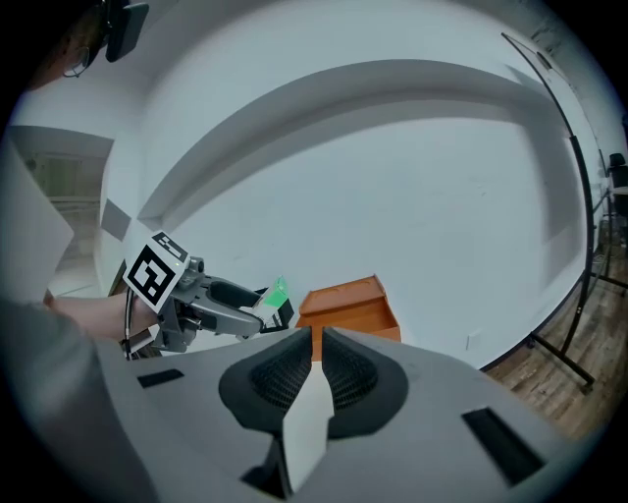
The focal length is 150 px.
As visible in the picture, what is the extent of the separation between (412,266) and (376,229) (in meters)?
0.193

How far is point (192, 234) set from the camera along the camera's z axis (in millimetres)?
649

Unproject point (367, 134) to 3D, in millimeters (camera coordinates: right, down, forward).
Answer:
(195, -440, 449)

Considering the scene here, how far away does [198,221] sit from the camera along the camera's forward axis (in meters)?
0.631

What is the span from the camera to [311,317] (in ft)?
1.351

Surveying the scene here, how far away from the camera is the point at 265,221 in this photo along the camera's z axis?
0.560 m

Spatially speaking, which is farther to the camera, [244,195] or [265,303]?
[244,195]

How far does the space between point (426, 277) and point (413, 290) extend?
6.8 cm

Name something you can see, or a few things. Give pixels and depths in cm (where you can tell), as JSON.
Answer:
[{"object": "packet", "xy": [276, 291]}, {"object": "container", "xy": [349, 306], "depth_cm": 38.7}]

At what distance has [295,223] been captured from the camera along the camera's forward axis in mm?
539

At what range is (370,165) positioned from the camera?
46.5 centimetres

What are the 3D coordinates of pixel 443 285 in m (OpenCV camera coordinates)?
(0.499, 0.128, 0.466)

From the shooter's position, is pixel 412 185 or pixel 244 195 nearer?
pixel 412 185

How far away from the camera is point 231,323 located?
16.1 cm

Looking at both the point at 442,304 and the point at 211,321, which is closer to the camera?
the point at 211,321

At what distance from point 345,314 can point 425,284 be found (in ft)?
1.131

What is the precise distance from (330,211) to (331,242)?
0.108 meters

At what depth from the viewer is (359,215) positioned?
1.625 feet
